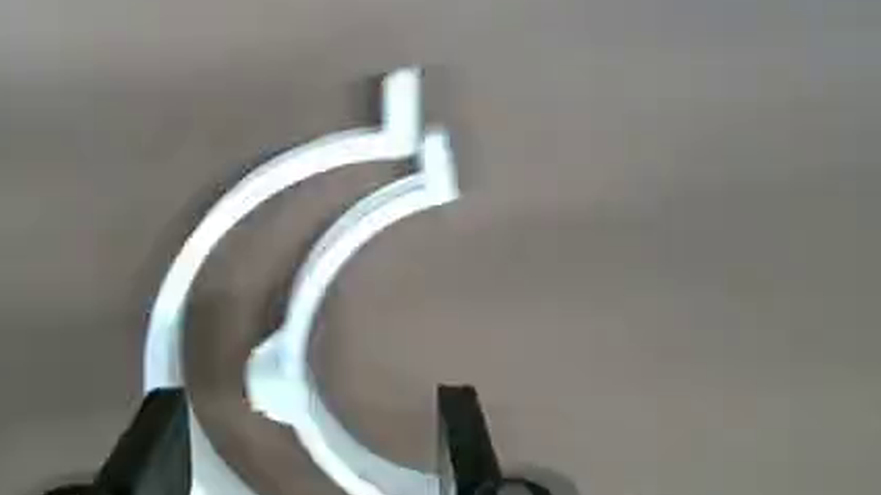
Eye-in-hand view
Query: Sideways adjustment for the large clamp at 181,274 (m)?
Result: left by 0.051 m
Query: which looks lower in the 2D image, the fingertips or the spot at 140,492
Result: the spot at 140,492
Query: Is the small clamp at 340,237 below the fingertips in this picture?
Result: no
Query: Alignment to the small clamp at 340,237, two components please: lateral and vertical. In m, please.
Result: right by 0.001 m, up by 0.008 m
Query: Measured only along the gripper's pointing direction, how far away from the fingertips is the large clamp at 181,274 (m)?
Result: 0.106 m
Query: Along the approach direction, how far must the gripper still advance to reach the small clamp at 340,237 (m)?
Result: 0.110 m
